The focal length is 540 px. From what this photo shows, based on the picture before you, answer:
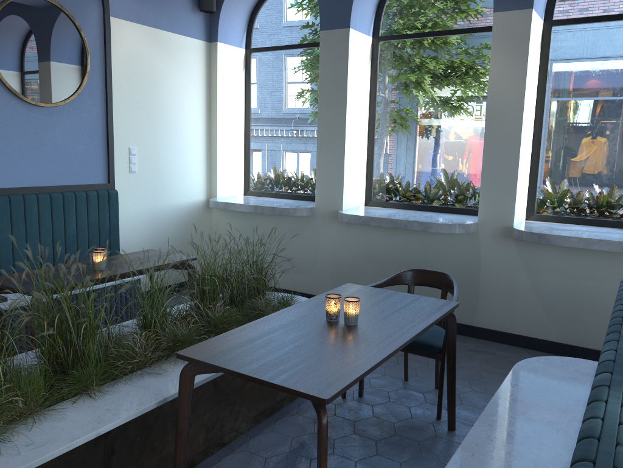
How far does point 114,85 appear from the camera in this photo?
4.91 m

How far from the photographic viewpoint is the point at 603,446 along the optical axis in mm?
1163

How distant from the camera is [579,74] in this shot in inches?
175

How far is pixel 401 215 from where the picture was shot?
489 centimetres

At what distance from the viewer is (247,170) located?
6.40 metres

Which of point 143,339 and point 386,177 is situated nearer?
point 143,339

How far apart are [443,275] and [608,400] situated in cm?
217

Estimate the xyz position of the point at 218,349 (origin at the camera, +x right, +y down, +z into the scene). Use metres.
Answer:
(-0.38, 0.47, 2.19)

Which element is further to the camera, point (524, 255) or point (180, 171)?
point (180, 171)

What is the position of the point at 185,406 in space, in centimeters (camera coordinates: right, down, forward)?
(-51, 69, 217)

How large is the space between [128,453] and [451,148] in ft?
12.9

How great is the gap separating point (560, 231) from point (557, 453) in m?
2.43

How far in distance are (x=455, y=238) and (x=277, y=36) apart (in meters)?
3.06

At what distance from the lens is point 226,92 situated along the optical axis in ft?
19.7

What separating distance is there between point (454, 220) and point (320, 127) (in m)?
1.59

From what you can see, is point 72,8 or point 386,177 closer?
point 72,8

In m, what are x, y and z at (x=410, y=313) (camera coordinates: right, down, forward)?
(0.50, 0.40, 2.75)

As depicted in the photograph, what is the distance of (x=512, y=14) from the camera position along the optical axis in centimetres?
422

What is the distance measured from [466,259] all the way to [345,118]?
172 centimetres

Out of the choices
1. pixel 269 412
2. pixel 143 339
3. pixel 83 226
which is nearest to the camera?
pixel 143 339

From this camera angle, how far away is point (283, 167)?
6145 millimetres

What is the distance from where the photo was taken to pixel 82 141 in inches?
185

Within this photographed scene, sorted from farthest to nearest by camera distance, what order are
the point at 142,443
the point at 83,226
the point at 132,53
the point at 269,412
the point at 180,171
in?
the point at 180,171
the point at 132,53
the point at 83,226
the point at 269,412
the point at 142,443
